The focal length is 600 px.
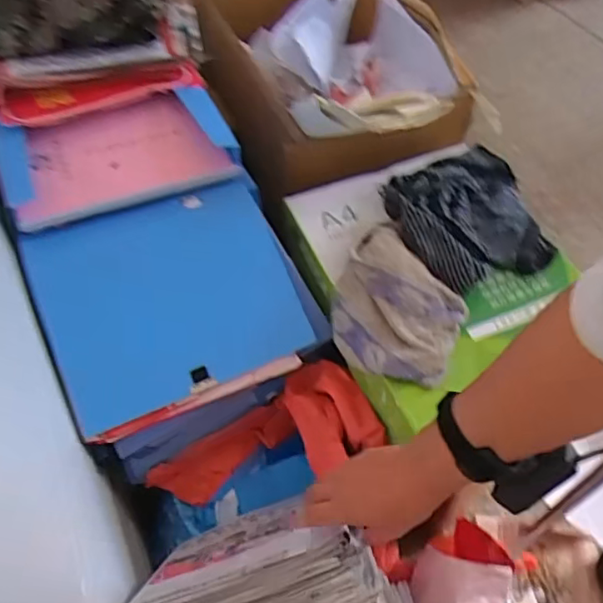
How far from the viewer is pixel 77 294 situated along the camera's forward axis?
872mm

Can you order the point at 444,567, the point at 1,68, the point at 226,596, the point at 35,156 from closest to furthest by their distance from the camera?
the point at 226,596, the point at 444,567, the point at 35,156, the point at 1,68

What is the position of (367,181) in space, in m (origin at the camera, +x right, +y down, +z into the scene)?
(0.101, -0.182, 0.915)

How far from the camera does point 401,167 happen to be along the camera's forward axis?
921mm

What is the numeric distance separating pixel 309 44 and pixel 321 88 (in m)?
0.106

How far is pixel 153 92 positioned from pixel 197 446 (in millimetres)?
533

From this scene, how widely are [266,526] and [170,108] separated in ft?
2.018

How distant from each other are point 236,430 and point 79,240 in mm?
351

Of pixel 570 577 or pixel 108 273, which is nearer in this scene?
pixel 108 273

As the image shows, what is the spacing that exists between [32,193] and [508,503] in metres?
0.722

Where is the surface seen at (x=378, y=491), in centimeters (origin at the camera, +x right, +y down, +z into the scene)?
(6.5, 16.1, 50.9)

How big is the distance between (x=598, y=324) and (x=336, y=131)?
0.599 m

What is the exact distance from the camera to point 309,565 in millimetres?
562

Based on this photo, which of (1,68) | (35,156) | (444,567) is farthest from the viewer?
(1,68)

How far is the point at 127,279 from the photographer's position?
0.880 m

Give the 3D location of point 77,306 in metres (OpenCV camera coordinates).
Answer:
(-0.327, 0.008, 0.879)

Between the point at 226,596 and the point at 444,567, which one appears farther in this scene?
the point at 444,567

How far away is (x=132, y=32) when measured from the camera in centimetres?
110.2

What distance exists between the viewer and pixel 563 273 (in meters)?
0.790

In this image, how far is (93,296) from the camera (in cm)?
88.0

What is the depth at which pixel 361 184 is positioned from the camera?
91.1 centimetres

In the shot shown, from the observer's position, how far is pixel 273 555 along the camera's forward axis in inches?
23.09

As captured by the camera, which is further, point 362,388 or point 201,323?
point 201,323
